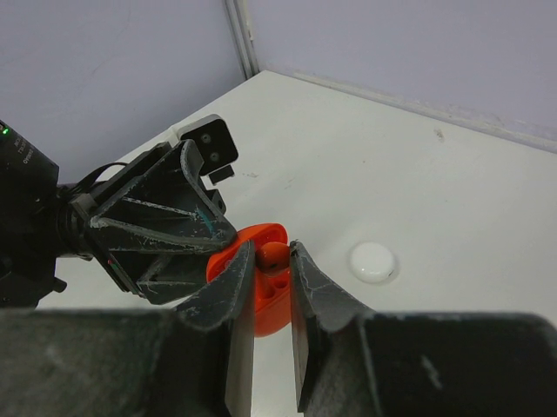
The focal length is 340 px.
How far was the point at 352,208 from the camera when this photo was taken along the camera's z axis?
452 millimetres

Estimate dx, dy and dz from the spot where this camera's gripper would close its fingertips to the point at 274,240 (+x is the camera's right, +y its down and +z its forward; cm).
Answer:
(0.0, -0.1, 2.4)

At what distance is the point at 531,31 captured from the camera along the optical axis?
0.395 m

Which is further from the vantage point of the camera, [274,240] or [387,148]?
[387,148]

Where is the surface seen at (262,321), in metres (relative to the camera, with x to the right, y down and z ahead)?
(-0.007, 0.052, 0.158)

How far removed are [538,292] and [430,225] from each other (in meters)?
0.123

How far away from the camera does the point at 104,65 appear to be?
615mm

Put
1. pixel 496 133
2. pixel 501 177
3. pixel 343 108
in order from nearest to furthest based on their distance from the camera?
pixel 501 177
pixel 496 133
pixel 343 108

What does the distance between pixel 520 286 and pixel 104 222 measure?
37.6 centimetres

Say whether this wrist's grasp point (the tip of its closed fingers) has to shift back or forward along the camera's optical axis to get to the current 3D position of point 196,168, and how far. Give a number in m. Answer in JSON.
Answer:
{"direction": "forward", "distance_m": 0.089}

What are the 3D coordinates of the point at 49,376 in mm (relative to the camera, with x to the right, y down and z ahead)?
(-21, 15, 30)

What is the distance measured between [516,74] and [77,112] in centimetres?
70.3

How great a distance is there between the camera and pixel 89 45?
1.919 ft

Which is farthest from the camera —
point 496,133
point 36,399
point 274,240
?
point 496,133

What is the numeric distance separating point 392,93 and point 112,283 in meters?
0.534

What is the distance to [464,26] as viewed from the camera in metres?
0.442

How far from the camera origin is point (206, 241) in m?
0.164

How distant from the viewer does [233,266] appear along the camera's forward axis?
0.111 metres

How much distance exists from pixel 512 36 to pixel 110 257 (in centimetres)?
50.1

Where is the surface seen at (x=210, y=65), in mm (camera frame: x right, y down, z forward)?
(-153, -323, 757)

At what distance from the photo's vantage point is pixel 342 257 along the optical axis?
0.402 m

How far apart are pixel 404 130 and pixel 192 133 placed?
0.386 meters

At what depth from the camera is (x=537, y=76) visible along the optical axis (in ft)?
1.374

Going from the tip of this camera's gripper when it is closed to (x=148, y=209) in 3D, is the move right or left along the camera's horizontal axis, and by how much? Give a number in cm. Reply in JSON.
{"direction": "left", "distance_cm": 7.2}

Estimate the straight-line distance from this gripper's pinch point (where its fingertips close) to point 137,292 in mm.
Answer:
108

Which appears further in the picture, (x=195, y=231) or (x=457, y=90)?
(x=457, y=90)

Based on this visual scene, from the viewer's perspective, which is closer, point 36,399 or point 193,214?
point 36,399
